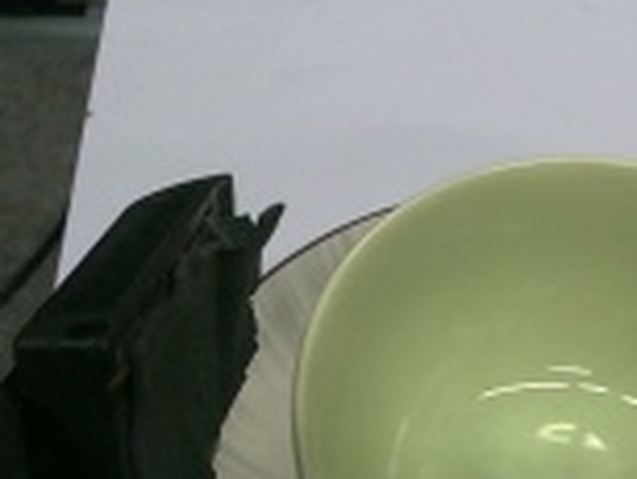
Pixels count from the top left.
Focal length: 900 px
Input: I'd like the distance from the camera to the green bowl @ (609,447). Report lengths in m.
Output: 0.211 meters
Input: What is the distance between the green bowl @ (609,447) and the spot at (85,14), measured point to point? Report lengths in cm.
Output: 126.3 centimeters
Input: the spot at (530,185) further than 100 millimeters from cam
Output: Yes
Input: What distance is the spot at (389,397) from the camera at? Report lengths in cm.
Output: 18.9 centimeters
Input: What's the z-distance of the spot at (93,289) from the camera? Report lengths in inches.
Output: 3.1 inches
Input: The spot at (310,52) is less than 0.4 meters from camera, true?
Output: Yes
